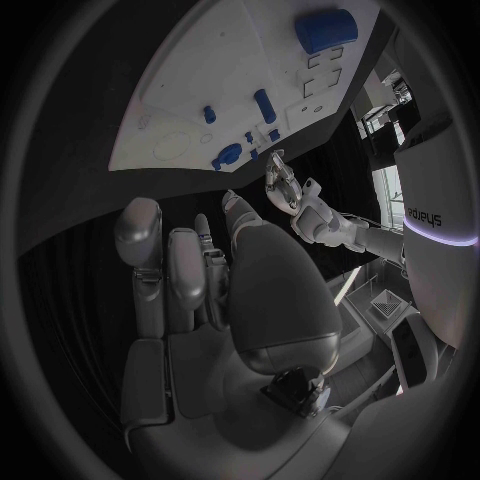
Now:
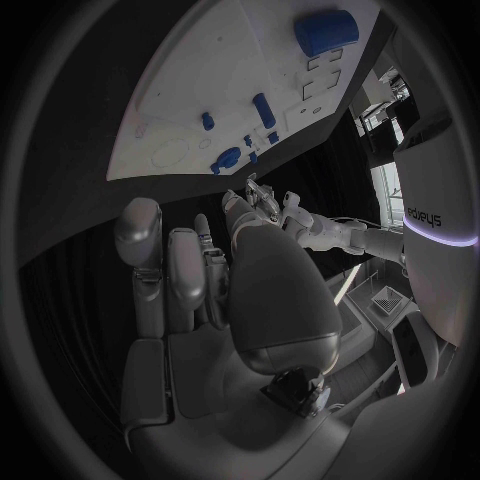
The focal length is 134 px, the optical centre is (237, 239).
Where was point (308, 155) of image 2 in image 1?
[310, 156]
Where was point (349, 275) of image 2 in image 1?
[349, 277]
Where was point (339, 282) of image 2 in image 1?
[339, 284]
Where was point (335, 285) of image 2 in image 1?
[335, 287]
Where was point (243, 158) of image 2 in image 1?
[244, 155]
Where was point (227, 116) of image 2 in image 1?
[229, 111]
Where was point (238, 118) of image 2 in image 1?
[239, 113]
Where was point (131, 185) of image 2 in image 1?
[133, 177]
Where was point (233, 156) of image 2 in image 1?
[234, 152]
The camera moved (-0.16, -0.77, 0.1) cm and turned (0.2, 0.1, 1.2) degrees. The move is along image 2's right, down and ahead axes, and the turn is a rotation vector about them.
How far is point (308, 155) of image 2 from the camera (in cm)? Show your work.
In image 1: (310, 156)
Lens distortion: too large to triangulate
Depth by eye ≈ 118.2 cm
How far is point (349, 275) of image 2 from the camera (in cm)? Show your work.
In image 1: (349, 277)
Lens distortion: too large to triangulate
Depth by eye ≈ 143.5 cm
